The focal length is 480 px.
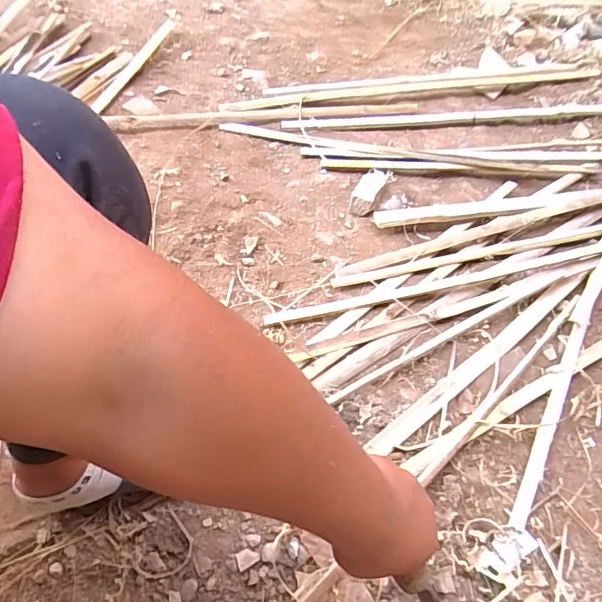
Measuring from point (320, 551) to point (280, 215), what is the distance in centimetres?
55.0

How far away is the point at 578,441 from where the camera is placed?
2.248ft

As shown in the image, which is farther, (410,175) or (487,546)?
(410,175)

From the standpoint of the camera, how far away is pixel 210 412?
20.9cm

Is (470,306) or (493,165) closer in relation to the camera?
(470,306)

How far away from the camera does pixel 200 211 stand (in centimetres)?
86.5

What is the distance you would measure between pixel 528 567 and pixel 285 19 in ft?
4.628

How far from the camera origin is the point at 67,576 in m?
0.524

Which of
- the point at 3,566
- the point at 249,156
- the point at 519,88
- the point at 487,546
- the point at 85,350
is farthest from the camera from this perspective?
the point at 519,88

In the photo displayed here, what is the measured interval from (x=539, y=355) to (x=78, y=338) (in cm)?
73.6

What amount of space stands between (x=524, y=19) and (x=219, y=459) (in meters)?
1.656

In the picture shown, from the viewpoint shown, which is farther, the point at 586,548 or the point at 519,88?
the point at 519,88

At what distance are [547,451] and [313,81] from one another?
940 mm

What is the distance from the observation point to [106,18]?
1278 mm

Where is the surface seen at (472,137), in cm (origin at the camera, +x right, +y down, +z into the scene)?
(38.5, -36.7, 107.3)

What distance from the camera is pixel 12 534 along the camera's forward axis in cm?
55.1

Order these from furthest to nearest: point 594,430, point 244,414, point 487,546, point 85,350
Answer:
point 594,430 > point 487,546 > point 244,414 > point 85,350

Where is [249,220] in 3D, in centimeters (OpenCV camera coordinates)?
(-9.3, -14.5, 85.6)

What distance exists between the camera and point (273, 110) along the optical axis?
1.043 metres

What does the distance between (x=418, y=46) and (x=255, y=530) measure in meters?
1.338

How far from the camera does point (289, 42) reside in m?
1.268

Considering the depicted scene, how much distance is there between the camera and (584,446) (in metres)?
0.680

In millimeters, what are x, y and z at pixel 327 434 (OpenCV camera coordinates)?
(15, 73, 262)
